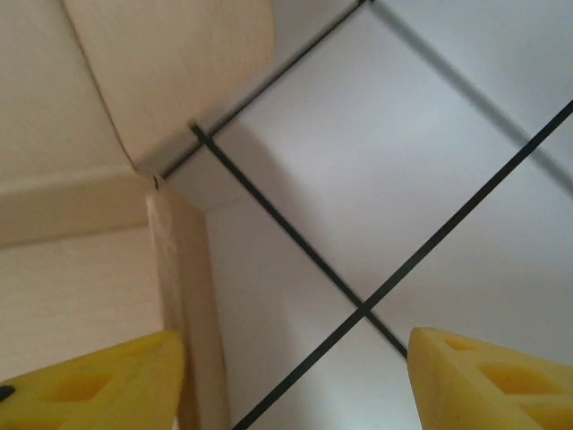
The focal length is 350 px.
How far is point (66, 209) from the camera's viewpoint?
125 millimetres

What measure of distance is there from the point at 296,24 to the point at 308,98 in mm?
37

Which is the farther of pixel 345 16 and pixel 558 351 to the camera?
pixel 345 16

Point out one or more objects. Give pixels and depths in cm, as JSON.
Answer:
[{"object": "low raised wall", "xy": [175, 269], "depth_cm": 10.2}]

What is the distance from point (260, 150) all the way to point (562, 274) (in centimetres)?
13.7

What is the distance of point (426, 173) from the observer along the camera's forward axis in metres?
0.152

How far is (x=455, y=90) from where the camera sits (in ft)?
0.513

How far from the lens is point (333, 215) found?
0.495 ft

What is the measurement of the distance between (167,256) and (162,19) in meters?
0.061

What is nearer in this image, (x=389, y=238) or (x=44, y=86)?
(x=44, y=86)

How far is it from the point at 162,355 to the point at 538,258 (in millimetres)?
149

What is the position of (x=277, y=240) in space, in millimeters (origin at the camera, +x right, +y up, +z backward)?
(-4, -9, -150)

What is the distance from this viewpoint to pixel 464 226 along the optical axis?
0.487 feet

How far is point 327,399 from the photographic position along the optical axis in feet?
0.463

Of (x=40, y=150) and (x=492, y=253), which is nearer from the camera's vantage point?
(x=40, y=150)

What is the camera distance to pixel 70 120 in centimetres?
9.5

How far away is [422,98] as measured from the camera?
0.513 ft

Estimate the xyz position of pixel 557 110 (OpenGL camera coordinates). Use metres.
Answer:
(0.119, 0.047, -0.153)
